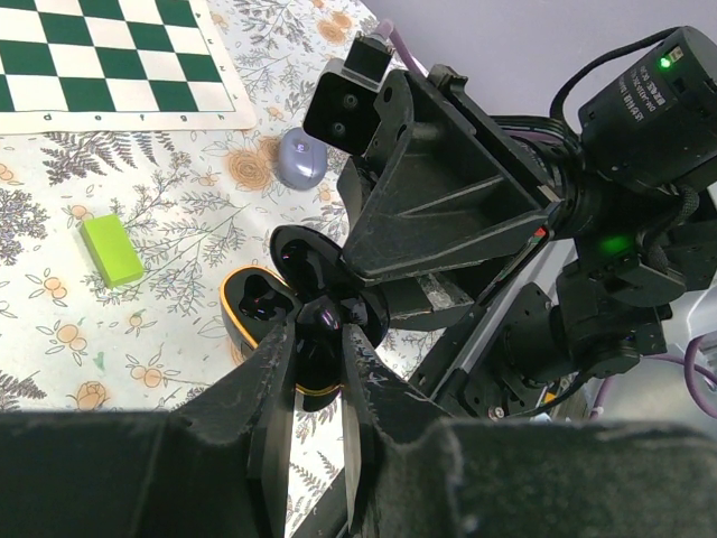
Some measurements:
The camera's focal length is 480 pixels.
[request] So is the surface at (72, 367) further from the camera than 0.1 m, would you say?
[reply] yes
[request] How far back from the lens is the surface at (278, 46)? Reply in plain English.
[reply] About 0.544 m.
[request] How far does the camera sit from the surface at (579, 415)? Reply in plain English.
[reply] Depth: 0.509 m.
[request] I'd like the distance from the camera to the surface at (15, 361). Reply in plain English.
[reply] It's roughly 0.273 m from the lens.
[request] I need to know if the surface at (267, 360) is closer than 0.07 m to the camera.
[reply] no
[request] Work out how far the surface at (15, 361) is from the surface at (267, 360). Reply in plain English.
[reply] Somewhere around 0.252 m.
